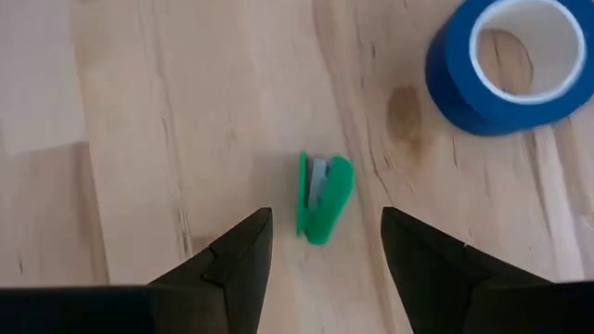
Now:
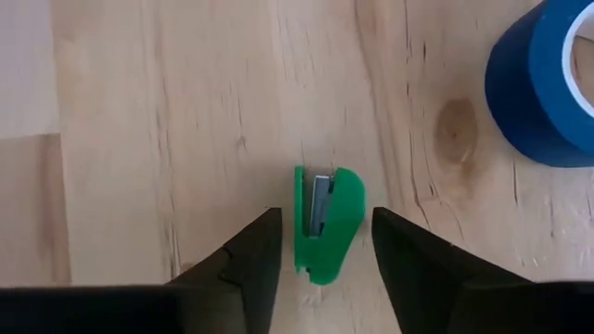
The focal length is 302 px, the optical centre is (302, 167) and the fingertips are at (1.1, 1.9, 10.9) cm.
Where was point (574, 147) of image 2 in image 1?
[490, 122]
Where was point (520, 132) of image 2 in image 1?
[454, 110]
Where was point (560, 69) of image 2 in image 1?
[469, 59]
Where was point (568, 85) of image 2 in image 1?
[476, 72]
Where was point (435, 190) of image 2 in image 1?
[390, 163]
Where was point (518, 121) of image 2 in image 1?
[448, 101]
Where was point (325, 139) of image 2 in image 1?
[299, 130]
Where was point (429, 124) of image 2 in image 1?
[381, 110]
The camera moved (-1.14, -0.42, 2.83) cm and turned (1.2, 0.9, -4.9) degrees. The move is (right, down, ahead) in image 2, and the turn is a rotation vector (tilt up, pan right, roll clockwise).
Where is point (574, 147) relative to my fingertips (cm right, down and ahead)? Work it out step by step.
Same point in image 1: (490, 122)
Lens distortion: small
With the camera's turn undone = (490, 122) rotated by (-1.2, -0.9, 4.9) degrees = (486, 145)
Shift in x = 486 - 574 = -88 px
Pixels from centre = 486 - 302 = 184 px
Depth = (focal length × move right - pixels from centre × move ahead) / shift = (302 × (-1.14) - 184 × 2.83) / (-88) = (-344.28 - 520.72) / (-88) = -865 / (-88) = 9.8 cm
Right of the camera ≈ 9.0 cm
Down from the camera ≈ -0.7 cm
Offset = (right, down, depth) - fingertips = (9.0, -0.7, 9.8) - (1.1, 1.9, 10.9) = (7.9, -2.6, -1.1) cm
Between the fingers? no
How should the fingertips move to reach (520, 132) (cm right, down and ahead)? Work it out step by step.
Same point in image 1: (454, 110)
Lens distortion: small
With the camera's turn undone = (454, 110) rotated by (-1.2, -0.9, 4.9) degrees = (452, 130)
Shift in x = 452 - 520 = -68 px
Pixels from centre = 452 - 302 = 150 px
Depth = (focal length × move right - pixels from centre × move ahead) / shift = (302 × (-1.14) - 150 × 2.83) / (-68) = (-344.28 - 424.5) / (-68) = -768.78 / (-68) = 11.3 cm
Right of the camera = (x - centre x) × depth / focal length = (520 - 302) × 11.3 / 302 = 8.2 cm
Down from the camera = (y - centre y) × depth / focal length = (132 - 167) × 11.3 / 302 = -1.3 cm
Offset = (right, down, depth) - fingertips = (8.2, -1.3, 11.3) - (1.1, 1.9, 10.9) = (7.1, -3.2, 0.4) cm
Between the fingers? no
